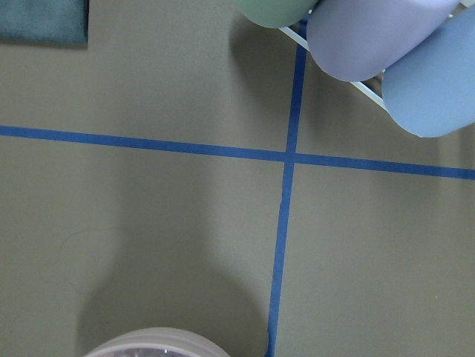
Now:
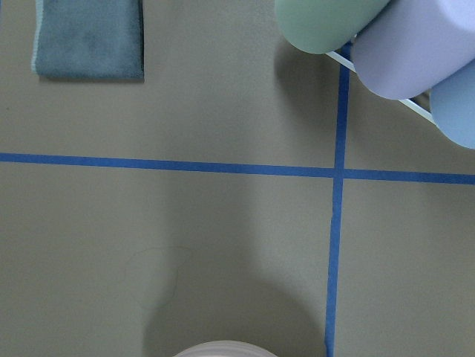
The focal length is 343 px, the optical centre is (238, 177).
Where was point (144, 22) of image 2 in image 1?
out of view
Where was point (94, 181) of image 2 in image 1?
[28, 154]
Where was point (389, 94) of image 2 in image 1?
[341, 76]
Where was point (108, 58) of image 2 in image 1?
[47, 18]
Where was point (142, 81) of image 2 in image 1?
[85, 47]
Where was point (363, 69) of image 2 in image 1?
[316, 48]
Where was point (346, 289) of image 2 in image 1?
[292, 276]
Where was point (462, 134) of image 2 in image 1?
[410, 120]
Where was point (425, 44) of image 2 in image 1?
[376, 21]
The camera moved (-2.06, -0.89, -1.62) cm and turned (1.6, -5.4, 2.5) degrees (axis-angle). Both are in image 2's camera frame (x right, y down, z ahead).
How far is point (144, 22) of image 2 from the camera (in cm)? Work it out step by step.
Same point in image 1: out of view, so can't triangulate
Depth by eye ~ 38.1 cm
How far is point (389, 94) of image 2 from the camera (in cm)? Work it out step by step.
Same point in image 1: (341, 76)
Lens distortion: small
With the camera's turn undone = (341, 76) rotated by (-1.6, 5.4, -2.5) degrees = (372, 78)
Disparity in x = 372 - 389 = -17 px
Pixels from centre = 372 - 238 = 134 px
Depth = (focal length * move right - pixels from centre * move ahead) / disparity = (343 * (-2.06) - 134 * (-1.62)) / (-17) = (-706.58 - (-217.08)) / (-17) = -489.5 / (-17) = 28.8 cm
